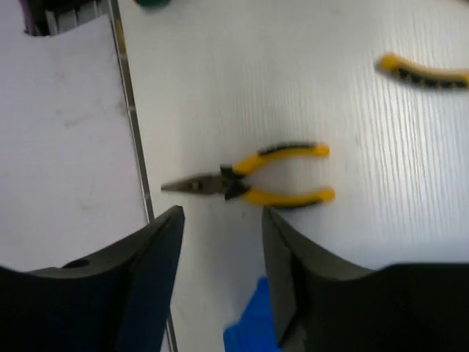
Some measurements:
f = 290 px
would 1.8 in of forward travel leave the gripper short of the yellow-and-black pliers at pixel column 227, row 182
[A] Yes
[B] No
[A]
